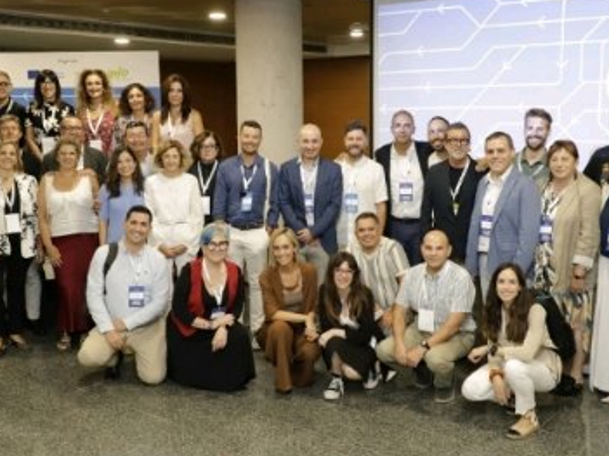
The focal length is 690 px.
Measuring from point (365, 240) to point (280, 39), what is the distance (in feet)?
12.9

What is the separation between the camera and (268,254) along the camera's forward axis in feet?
16.4

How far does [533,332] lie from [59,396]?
2864 millimetres

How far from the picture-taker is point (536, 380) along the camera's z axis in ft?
12.3

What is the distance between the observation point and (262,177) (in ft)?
16.4

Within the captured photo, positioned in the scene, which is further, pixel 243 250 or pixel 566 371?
pixel 243 250

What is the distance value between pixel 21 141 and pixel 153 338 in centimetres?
236

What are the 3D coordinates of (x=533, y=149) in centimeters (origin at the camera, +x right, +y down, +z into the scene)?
(148, -50, 436)

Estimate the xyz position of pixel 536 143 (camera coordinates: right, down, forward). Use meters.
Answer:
(1.49, -0.54, 4.32)

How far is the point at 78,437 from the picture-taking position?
3758mm

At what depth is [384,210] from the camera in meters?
5.01

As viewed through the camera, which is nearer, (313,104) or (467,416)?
(467,416)

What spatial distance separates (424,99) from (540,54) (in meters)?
1.21

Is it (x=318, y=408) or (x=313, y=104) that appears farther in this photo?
(x=313, y=104)

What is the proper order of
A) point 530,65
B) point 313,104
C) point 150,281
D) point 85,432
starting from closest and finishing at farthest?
point 85,432 → point 150,281 → point 530,65 → point 313,104

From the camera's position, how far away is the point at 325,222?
16.1ft

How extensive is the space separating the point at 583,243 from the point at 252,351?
2.25 meters

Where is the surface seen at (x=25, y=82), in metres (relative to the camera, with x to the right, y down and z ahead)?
(-3.05, -1.60, 7.51)

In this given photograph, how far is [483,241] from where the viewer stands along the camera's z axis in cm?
427

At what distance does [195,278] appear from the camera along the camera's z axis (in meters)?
4.39

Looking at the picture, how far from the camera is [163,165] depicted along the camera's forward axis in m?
4.88

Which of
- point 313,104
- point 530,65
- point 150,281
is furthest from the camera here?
point 313,104

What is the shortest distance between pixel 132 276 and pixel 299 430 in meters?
1.52
